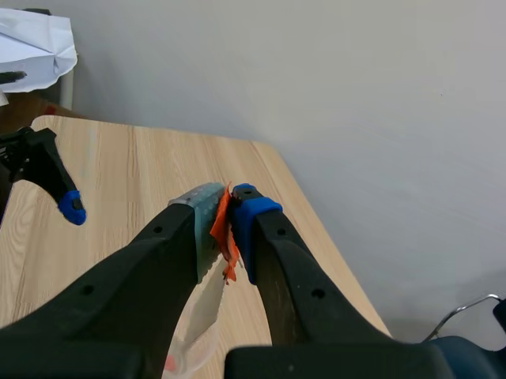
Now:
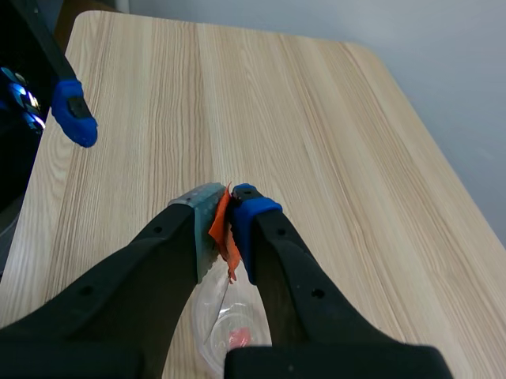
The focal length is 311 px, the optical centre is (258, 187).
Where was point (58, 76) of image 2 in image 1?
[66, 187]
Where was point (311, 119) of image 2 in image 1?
hidden
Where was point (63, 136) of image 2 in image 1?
[23, 217]
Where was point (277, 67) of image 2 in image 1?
[198, 161]
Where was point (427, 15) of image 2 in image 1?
[305, 126]
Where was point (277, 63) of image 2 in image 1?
[198, 158]
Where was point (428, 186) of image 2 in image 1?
[308, 247]
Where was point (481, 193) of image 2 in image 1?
[366, 253]
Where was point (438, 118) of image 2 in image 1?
[325, 196]
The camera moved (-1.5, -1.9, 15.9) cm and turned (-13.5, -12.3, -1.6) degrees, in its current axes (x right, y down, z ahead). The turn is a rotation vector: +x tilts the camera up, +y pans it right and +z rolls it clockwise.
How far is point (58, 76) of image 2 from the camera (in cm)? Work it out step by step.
Same point in image 1: (66, 187)
Lens distortion: small
Without the rotation = (66, 187) rotated by (13.5, 12.3, 1.6) degrees = (146, 112)
Shift in x = 146 - 58 = 88 px
Pixels from centre = 146 - 258 = -112 px
Depth = (focal length * move right - pixels from centre * move ahead) / shift = (311 * (-1.5) - (-112) * 15.9) / 88 = (-466.5 - (-1780.8)) / 88 = 1314.3 / 88 = 14.9 cm
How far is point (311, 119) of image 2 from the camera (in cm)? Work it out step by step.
Same point in image 1: hidden, so can't triangulate
Depth by eye ~ 49.8 cm
